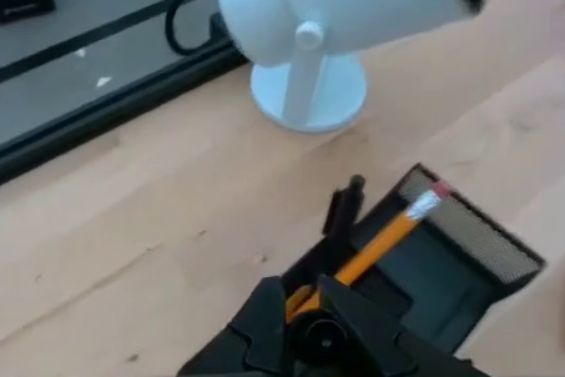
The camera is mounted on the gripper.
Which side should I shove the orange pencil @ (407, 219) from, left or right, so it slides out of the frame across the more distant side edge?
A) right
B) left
A) right
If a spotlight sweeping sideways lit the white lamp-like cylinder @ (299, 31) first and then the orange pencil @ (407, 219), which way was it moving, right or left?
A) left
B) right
B) right
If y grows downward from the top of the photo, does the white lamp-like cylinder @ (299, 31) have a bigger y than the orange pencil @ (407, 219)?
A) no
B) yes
A) no
